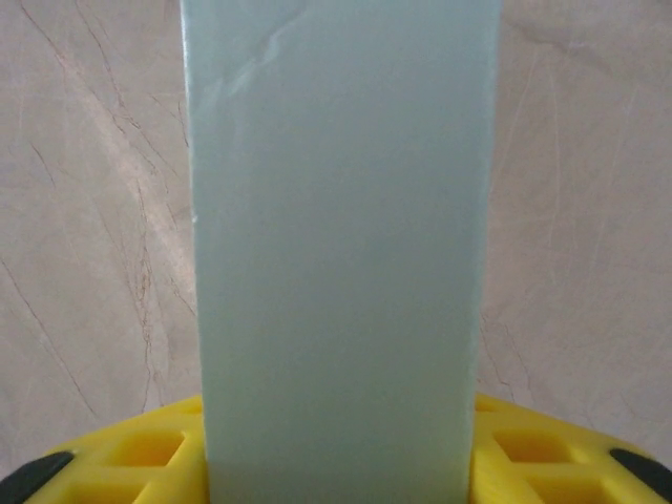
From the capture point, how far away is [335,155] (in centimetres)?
5.8

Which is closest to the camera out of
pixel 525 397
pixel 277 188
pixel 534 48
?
pixel 277 188

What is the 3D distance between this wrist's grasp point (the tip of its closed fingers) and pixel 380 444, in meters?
0.030

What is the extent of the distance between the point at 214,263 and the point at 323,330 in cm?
1.9

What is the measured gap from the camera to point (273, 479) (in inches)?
2.58

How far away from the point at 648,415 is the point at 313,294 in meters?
0.181

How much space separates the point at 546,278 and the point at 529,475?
11.7cm

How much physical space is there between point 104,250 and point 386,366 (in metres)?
0.145

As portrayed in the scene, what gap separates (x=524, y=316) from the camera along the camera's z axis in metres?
0.162

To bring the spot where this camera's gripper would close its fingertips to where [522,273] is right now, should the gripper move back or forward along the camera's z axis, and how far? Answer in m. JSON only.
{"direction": "forward", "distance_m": 0.067}

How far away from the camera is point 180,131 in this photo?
0.510 feet

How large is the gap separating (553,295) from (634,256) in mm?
33

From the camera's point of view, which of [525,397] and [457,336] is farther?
[525,397]

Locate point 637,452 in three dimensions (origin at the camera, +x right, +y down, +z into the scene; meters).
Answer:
(0.048, 0.031, 0.063)

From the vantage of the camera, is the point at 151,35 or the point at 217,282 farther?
the point at 151,35

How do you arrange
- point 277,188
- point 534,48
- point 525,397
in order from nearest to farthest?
point 277,188, point 534,48, point 525,397

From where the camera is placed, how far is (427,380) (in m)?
0.062

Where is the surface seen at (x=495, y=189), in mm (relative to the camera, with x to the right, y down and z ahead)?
(61, -24, 154)

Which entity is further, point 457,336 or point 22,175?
point 22,175

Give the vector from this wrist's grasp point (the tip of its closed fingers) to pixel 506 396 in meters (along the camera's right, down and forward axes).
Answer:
(0.071, 0.024, 0.076)

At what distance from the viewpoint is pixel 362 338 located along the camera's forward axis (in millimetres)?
61

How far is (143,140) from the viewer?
0.514 feet

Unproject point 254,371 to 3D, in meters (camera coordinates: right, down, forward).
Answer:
(-0.012, 0.018, 0.063)

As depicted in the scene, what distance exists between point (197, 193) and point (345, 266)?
24mm

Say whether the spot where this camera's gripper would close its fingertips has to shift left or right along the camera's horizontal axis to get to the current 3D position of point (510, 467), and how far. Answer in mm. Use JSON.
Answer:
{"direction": "right", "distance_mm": 25}

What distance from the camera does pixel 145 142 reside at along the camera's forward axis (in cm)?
15.7

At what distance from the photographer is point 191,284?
16.7 cm
